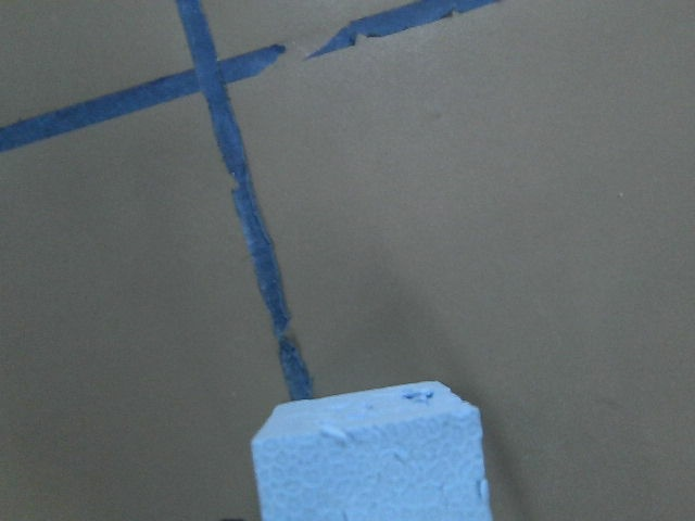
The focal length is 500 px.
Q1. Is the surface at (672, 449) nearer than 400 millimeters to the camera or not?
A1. Yes

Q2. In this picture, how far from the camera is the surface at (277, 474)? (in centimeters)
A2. Roughly 12.3 centimeters

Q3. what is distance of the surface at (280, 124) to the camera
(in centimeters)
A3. Roughly 19.8 centimeters

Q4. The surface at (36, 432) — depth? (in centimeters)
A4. Roughly 18.7 centimeters

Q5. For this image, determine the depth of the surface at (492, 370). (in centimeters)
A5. Roughly 18.8 centimeters

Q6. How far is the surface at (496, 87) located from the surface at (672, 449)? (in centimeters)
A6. Roughly 15.2 centimeters

